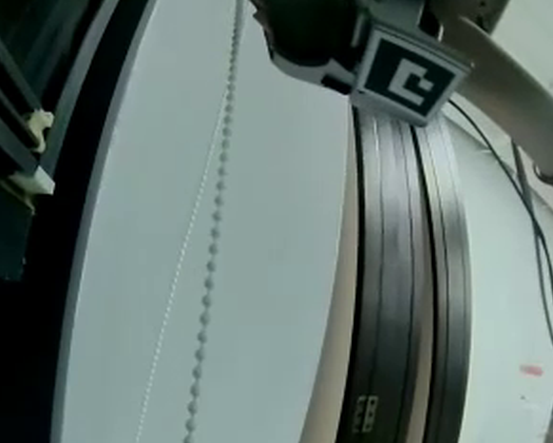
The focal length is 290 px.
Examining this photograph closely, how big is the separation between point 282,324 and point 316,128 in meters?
0.22

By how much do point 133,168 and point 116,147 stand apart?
0.03 metres

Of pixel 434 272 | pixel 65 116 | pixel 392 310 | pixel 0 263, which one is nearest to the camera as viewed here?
pixel 0 263

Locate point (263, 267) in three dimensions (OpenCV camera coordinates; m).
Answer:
(-0.012, 0.044, 0.284)

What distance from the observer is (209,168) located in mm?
290

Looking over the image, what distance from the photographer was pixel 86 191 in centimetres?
21.8

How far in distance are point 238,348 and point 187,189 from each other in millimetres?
162

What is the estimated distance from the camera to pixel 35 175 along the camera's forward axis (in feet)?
0.56

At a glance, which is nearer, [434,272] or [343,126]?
[343,126]

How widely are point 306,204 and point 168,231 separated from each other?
0.15 metres

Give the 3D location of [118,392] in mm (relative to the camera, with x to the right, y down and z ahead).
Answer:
(-137, 149, 196)

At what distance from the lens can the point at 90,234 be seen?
22.4 cm

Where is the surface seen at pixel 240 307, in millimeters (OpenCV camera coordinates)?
(-32, 80, 265)

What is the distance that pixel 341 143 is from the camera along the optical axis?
36.3 centimetres

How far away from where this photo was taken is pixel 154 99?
0.29 m

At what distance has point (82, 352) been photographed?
0.627 feet

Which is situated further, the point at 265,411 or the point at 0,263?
the point at 265,411

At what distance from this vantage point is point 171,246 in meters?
0.26

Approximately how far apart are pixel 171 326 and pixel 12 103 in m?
0.22

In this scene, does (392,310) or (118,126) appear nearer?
(118,126)

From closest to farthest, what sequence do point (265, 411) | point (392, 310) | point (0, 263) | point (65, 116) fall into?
point (0, 263), point (65, 116), point (265, 411), point (392, 310)

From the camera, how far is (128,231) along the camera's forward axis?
24.1cm

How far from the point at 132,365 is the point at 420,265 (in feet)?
1.94
